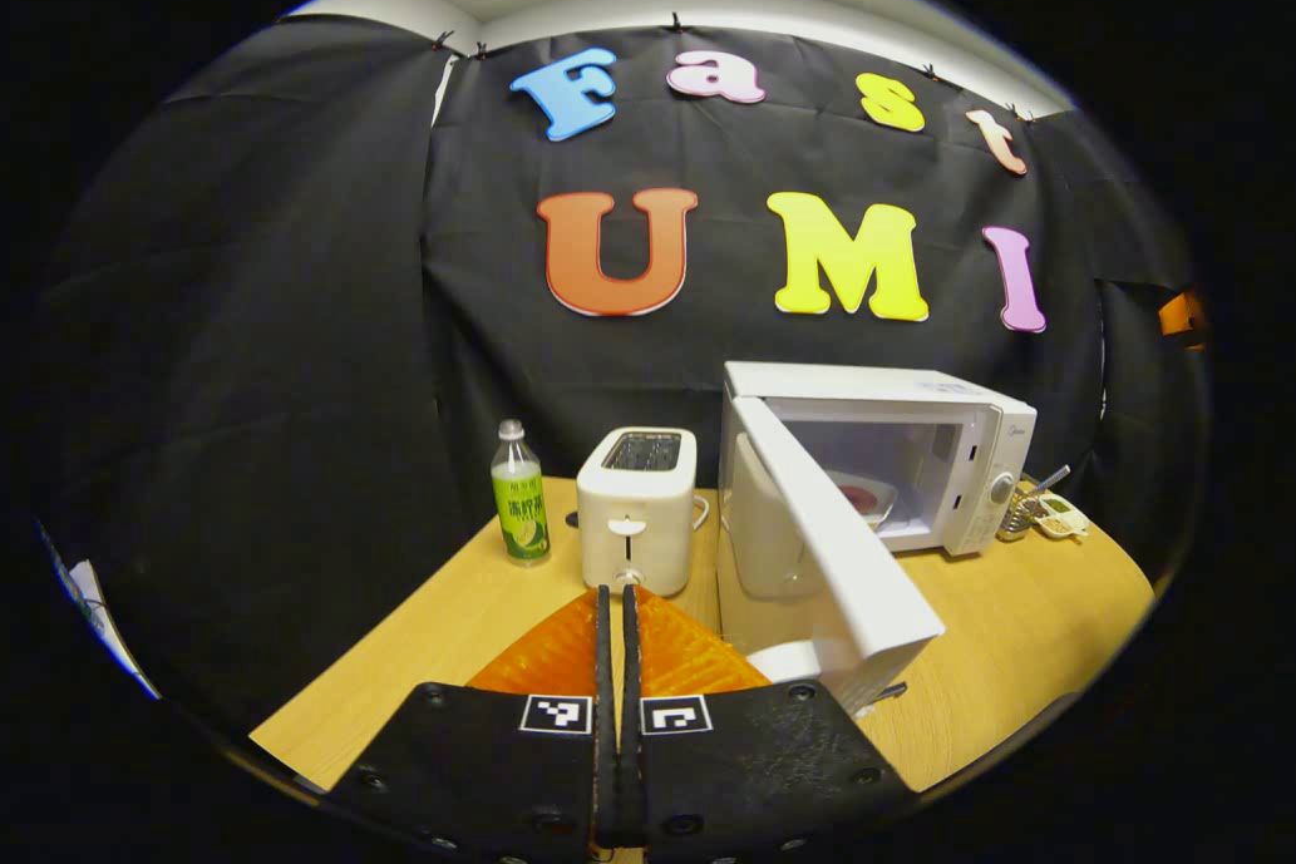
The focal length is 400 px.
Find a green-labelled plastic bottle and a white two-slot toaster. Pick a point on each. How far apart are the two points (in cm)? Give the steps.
Green-labelled plastic bottle: pixel (520, 494), depth ≈ 42.9 cm
White two-slot toaster: pixel (639, 513), depth ≈ 36.5 cm
Gap across the image ≈ 13.1 cm
Depth gap = 42.9 - 36.5 = 6.4 cm
Total distance = √(gap across the image² + depth gap²) = √(13.1² + 6.4²) = 14.6 cm
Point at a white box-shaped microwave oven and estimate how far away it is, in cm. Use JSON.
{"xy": [934, 450], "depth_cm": 41.0}
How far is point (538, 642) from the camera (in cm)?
9.8
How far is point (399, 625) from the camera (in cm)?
32.8
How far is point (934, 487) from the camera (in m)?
0.402
